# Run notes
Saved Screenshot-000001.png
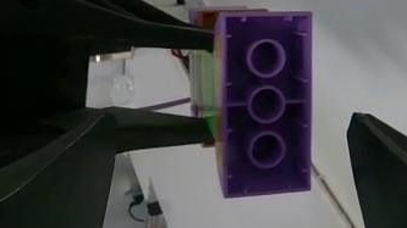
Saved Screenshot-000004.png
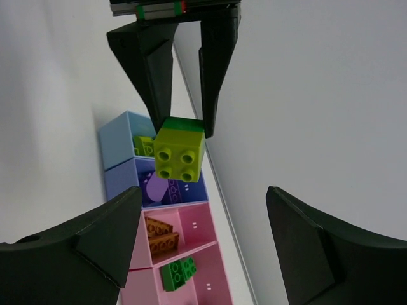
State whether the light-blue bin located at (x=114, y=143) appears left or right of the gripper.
left
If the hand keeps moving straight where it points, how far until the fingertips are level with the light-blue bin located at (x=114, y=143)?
0.18 m
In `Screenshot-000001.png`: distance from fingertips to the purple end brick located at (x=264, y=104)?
0.02 m
